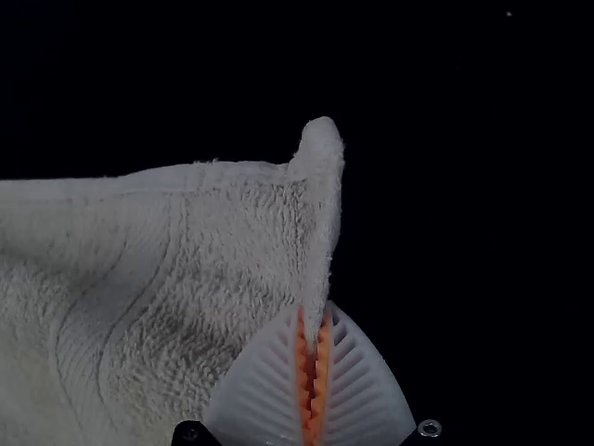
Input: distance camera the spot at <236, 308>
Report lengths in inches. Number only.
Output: 5.8
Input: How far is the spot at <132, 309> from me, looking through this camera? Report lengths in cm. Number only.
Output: 15.2
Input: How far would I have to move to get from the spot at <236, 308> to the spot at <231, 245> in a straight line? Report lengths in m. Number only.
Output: 0.018
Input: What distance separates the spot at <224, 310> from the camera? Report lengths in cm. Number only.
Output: 14.8
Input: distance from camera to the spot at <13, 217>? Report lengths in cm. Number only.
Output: 16.5
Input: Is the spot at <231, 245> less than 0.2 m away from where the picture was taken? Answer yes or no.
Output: Yes
